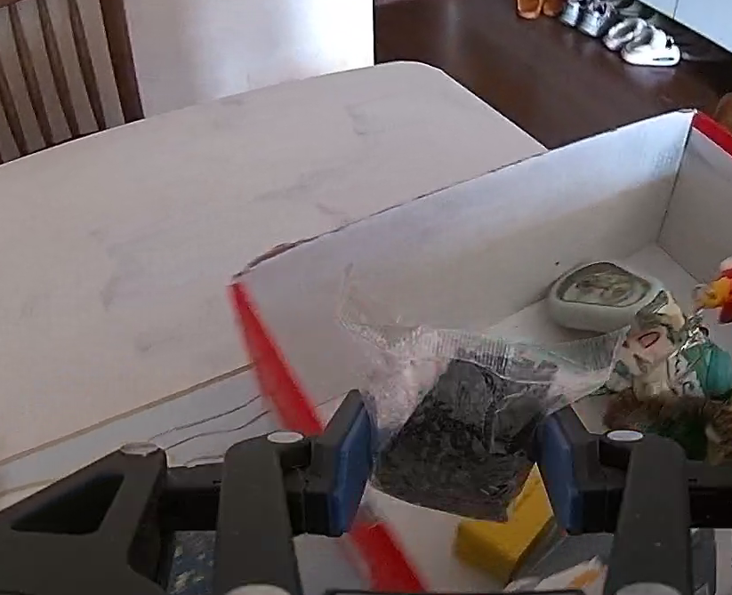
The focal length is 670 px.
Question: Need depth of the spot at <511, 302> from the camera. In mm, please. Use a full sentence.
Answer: Looking through the camera, the spot at <511, 302> is about 373 millimeters away.

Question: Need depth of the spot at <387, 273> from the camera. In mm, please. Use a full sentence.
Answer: Looking through the camera, the spot at <387, 273> is about 308 millimeters away.

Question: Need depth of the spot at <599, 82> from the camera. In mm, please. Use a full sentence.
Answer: Looking through the camera, the spot at <599, 82> is about 2030 millimeters away.

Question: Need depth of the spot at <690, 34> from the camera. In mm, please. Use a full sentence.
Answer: Looking through the camera, the spot at <690, 34> is about 1970 millimeters away.

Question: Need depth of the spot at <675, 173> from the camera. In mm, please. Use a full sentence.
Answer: Looking through the camera, the spot at <675, 173> is about 366 millimeters away.

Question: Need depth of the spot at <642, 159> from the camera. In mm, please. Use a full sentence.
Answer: Looking through the camera, the spot at <642, 159> is about 346 millimeters away.

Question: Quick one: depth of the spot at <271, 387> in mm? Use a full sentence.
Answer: Looking through the camera, the spot at <271, 387> is about 277 millimeters away.

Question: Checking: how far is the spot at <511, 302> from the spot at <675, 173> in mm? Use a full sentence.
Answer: Taking depth into account, the spot at <511, 302> and the spot at <675, 173> are 129 millimeters apart.

